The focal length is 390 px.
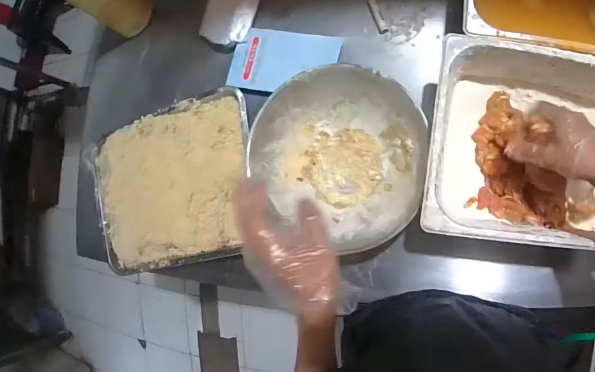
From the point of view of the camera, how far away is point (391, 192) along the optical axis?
596 mm

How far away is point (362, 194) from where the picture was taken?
0.625m

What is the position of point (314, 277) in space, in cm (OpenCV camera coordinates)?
(1.5, 9.4, 39.7)

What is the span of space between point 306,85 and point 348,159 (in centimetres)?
14.2

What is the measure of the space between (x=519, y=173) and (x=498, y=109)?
0.104m

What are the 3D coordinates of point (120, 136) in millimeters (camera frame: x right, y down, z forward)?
(-360, -91, 720)

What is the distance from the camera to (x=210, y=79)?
0.708 m

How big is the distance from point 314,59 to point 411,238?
34.6 cm

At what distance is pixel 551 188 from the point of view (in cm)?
46.9

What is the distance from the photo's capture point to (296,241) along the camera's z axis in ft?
1.328

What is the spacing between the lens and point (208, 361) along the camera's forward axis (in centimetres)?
165.3

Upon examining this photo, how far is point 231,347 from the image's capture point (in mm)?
1638

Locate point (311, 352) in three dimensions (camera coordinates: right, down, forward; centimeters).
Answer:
(0.7, 18.4, 41.1)

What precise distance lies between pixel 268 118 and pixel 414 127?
21.8 cm

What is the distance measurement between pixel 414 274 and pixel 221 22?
577 mm

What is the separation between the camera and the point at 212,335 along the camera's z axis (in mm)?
1652

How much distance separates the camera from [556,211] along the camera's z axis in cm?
47.8

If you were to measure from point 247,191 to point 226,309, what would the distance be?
1372 millimetres
